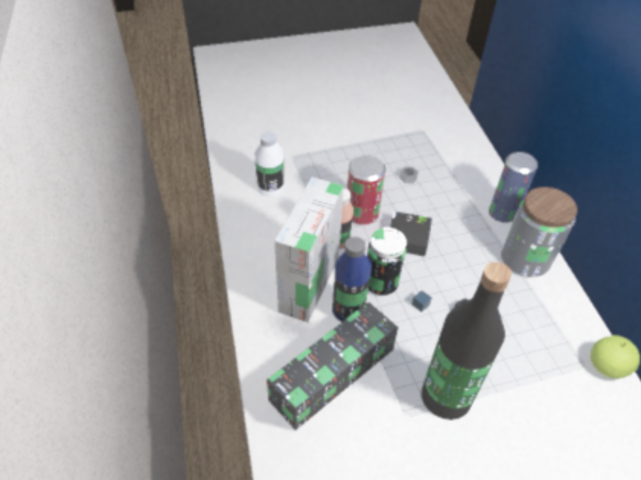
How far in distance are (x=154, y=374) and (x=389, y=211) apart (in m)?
0.59

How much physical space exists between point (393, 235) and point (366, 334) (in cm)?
17.2

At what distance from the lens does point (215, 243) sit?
201.6cm

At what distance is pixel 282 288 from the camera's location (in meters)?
0.93

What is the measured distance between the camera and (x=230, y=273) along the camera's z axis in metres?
1.04

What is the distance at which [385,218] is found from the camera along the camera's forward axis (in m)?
1.14

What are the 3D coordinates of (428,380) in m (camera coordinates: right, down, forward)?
(0.153, 0.201, 0.841)

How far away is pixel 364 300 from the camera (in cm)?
94.4

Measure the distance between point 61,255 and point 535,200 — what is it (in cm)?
72.2

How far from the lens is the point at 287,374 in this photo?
831 millimetres

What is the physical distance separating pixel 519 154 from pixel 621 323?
20.73 inches

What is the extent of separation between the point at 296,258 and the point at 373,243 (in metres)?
0.15

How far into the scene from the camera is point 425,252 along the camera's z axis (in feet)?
3.49

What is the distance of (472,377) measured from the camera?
2.522ft

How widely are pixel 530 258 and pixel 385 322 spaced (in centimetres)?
29.2

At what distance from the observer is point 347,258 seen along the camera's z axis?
2.866 feet

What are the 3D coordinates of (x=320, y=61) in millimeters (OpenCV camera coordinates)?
(-1, -449, 1497)

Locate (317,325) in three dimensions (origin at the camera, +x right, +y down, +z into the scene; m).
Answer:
(-0.006, 0.142, 0.970)
